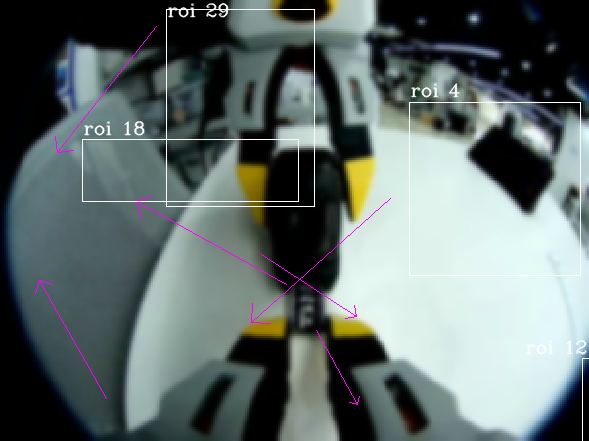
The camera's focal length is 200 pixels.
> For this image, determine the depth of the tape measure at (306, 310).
0.115 m
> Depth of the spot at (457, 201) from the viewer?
0.217 m
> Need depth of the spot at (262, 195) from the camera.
0.129 m
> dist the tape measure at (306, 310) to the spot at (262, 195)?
0.081 m
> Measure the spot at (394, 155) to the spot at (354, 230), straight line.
0.221 m
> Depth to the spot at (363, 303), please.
0.132 m
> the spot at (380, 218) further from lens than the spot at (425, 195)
no
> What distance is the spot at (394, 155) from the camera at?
0.314 m
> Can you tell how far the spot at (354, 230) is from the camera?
0.186 m
